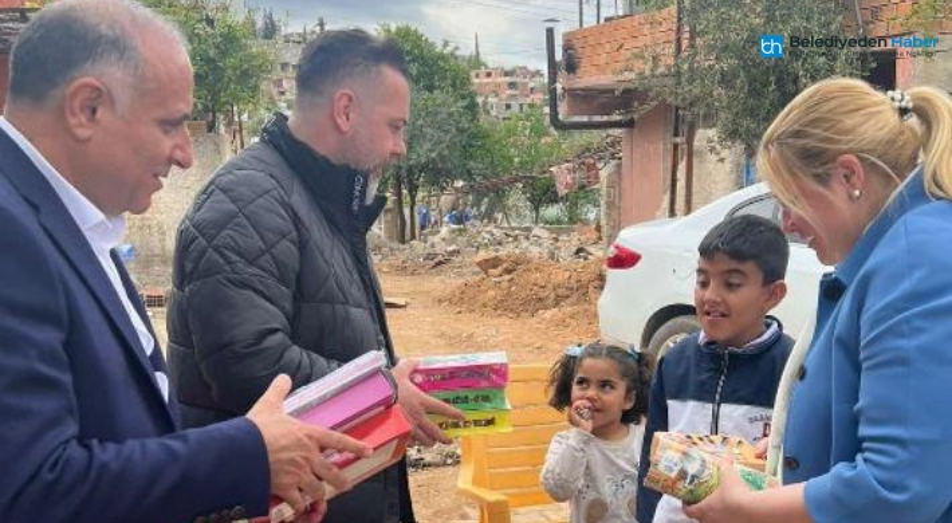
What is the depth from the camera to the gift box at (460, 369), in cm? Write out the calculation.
Edge pixels: (411, 375), (508, 368)
Real size parallel to the image plane ≈ 23.1 cm
Apparent size = √((508 - 411)² + (375 - 368)²) = 97 px
Focal length ≈ 920 px
Distance = focal length × real size / apparent size = 920 × 23.1 / 97 = 219.1 cm
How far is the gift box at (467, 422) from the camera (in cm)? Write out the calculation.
Edge pixels: (439, 427), (509, 417)
Real size parallel to the image plane ≈ 17.2 cm
Apparent size = √((509 - 439)² + (427 - 417)²) = 71 px
Distance = focal length × real size / apparent size = 920 × 17.2 / 71 = 222.9 cm
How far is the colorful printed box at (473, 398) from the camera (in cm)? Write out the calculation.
Edge pixels: (426, 393), (505, 391)
Real size parallel to the image plane ≈ 18.8 cm
Apparent size = √((505 - 426)² + (393 - 391)²) = 79 px
Distance = focal length × real size / apparent size = 920 × 18.8 / 79 = 218.9 cm
